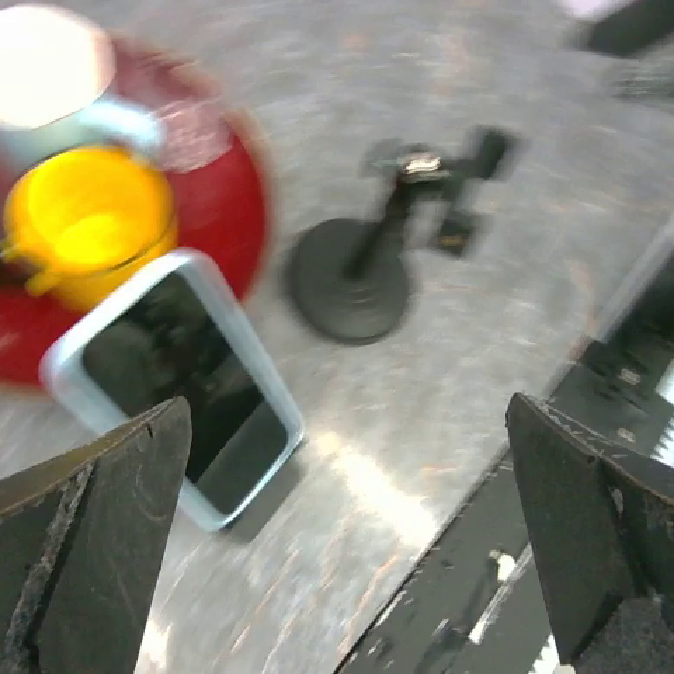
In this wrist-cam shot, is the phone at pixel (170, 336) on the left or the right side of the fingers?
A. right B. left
B.
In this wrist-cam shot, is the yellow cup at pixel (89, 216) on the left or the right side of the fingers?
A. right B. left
B.
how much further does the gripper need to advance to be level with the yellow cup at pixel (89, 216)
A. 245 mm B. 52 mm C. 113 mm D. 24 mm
A.
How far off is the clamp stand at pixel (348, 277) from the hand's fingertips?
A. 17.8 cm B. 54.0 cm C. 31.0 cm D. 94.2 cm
C.
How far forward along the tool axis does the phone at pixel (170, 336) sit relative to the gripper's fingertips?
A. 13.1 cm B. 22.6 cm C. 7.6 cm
C.
